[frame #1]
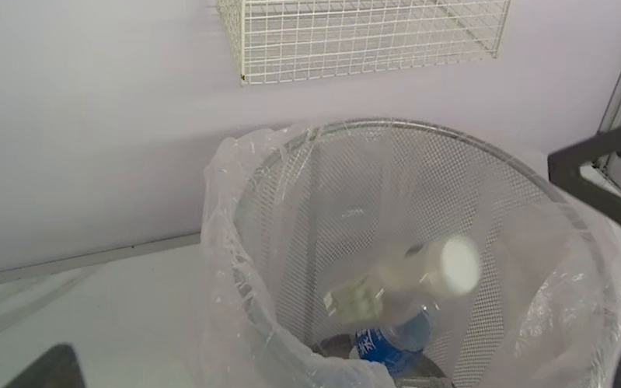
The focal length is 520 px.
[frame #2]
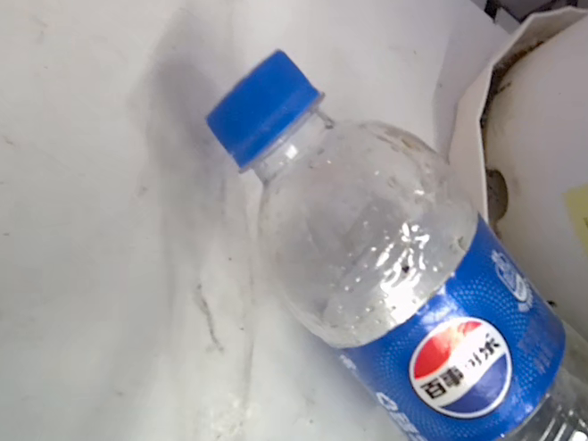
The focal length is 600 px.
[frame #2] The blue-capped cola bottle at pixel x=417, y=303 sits 0.159 metres from the camera.
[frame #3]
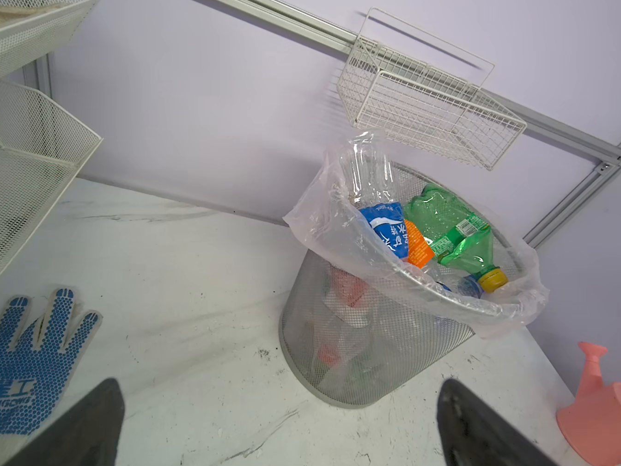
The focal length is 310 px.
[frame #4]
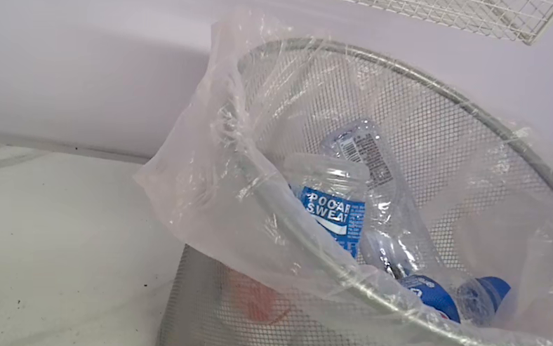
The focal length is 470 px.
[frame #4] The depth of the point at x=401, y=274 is 0.419 metres.
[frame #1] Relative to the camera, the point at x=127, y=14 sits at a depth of 0.545 metres.
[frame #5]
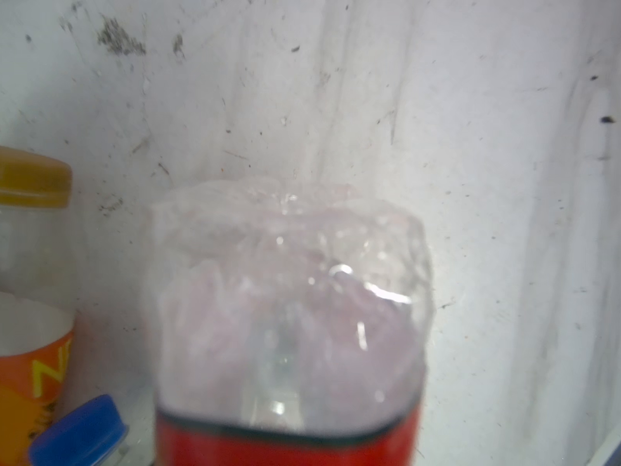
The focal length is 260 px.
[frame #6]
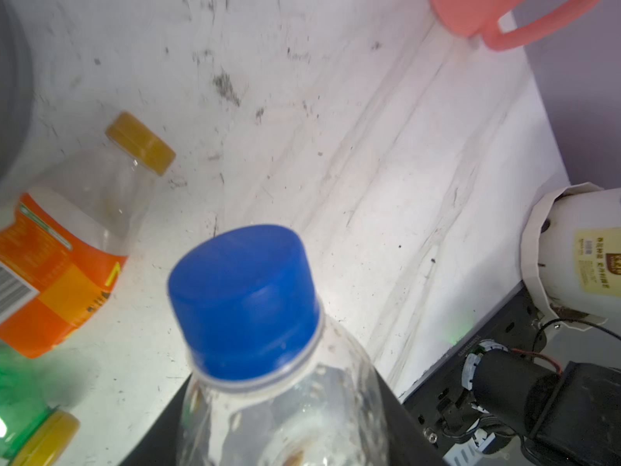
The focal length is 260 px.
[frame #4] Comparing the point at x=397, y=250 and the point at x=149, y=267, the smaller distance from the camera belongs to the point at x=397, y=250.
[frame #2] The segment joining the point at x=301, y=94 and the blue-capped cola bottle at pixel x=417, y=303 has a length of 0.061 metres.
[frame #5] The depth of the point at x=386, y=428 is 0.144 metres.
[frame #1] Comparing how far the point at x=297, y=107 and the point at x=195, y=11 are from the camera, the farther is the point at x=297, y=107.
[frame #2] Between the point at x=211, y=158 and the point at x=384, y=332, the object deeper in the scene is the point at x=211, y=158.
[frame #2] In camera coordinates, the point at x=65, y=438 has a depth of 0.160 metres.
